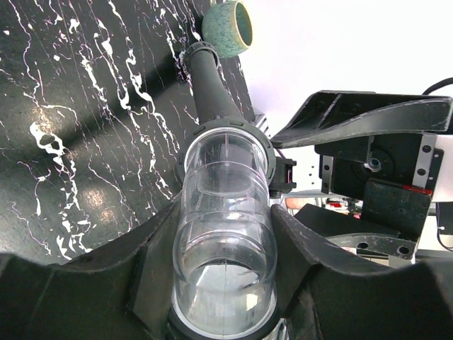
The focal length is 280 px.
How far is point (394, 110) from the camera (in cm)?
19.1
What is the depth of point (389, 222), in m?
0.244
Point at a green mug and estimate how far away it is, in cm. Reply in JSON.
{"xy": [227, 30], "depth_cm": 54.6}
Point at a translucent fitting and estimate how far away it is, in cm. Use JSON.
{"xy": [224, 299], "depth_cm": 10.3}
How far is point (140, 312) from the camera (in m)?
0.084
